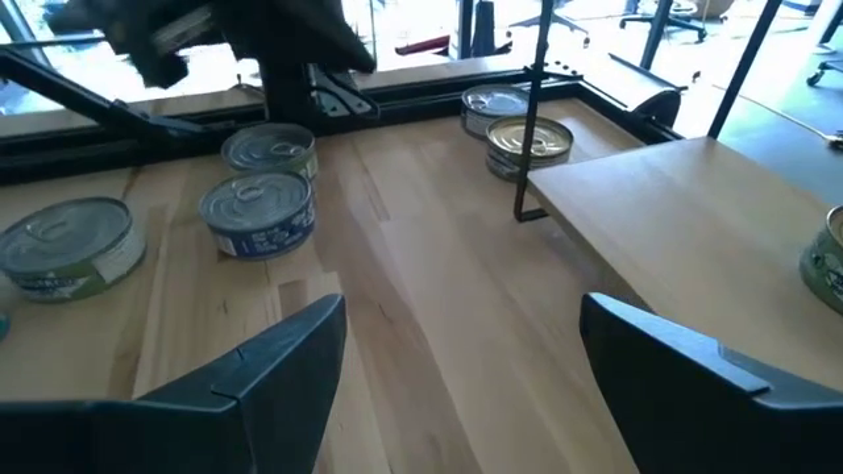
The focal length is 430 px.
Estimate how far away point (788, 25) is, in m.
3.46
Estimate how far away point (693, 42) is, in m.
3.40
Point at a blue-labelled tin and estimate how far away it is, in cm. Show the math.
Position in the image: (256, 210)
Endpoints: (207, 224), (312, 207)
Span in the image = √((312 − 207)² + (224 − 207)²) = 106 px
True span ≈ 7.8 cm
Depth = focal length × true span / span in the image = 430 × 7.8 / 106 = 31.6 cm
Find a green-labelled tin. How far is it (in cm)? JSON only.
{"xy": [821, 262], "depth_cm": 24.5}
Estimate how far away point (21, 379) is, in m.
0.25
